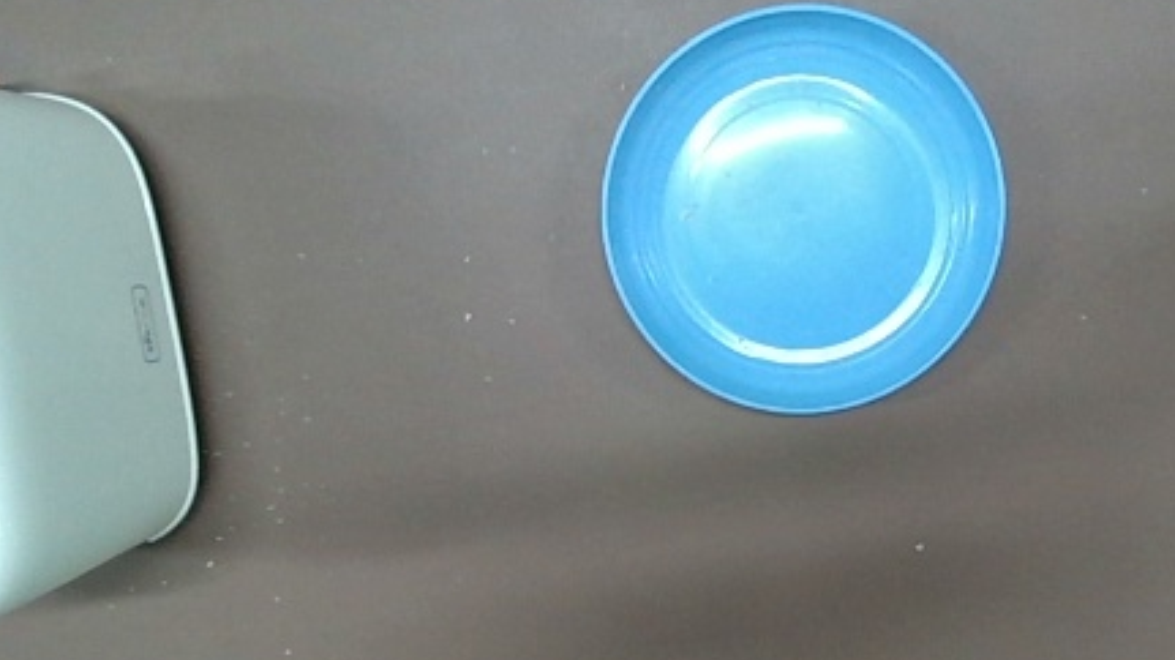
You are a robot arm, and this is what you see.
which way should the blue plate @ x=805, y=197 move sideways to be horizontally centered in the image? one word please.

left

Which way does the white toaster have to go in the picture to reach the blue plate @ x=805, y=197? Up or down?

up

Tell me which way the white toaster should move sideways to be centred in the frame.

right

